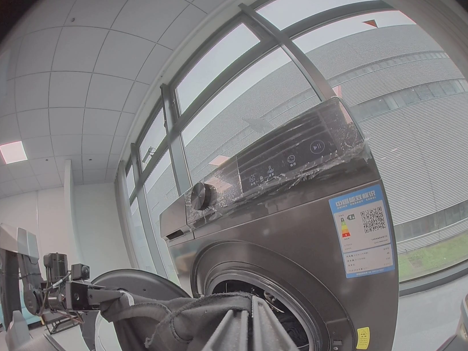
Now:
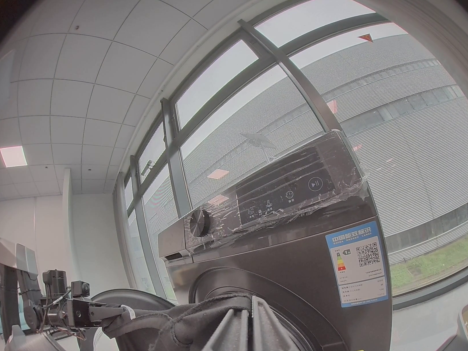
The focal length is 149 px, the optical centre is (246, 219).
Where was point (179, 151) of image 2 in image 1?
[180, 136]
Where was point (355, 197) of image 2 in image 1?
[358, 159]
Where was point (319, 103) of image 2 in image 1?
[324, 86]
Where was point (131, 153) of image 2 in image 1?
[131, 141]
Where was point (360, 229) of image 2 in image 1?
[364, 193]
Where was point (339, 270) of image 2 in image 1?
[343, 236]
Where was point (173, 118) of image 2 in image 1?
[173, 103]
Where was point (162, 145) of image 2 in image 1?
[163, 131]
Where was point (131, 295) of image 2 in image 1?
[132, 274]
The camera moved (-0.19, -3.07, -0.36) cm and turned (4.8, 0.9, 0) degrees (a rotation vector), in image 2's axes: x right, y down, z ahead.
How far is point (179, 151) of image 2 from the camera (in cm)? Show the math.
Same point in image 1: (180, 136)
Lens distortion: too large to triangulate
Estimated depth ~ 160.7 cm
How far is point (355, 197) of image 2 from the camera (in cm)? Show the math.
Same point in image 1: (358, 159)
Lens distortion: too large to triangulate
Estimated depth ~ 14.8 cm
